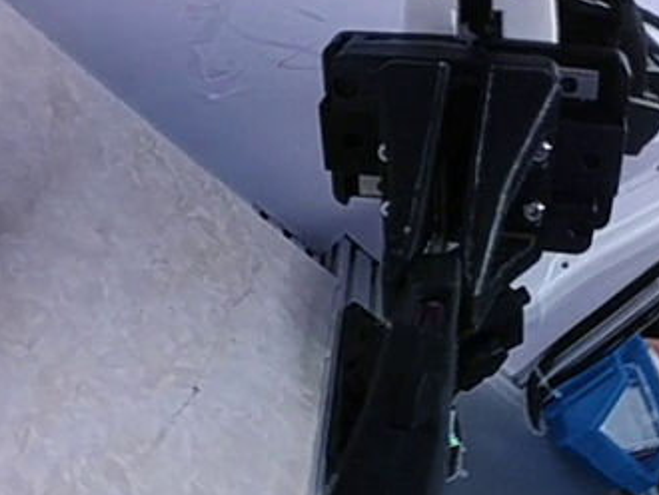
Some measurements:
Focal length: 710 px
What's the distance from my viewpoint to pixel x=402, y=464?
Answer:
92 millimeters.
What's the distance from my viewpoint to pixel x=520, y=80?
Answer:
192 millimeters.
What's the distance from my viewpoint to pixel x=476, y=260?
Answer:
167 millimeters.
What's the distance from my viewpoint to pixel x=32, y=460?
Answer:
309 millimeters.
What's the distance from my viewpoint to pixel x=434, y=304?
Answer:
142 millimeters.
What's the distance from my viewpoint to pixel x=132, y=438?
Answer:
365 millimeters.
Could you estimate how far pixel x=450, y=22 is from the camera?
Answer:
219 millimeters.
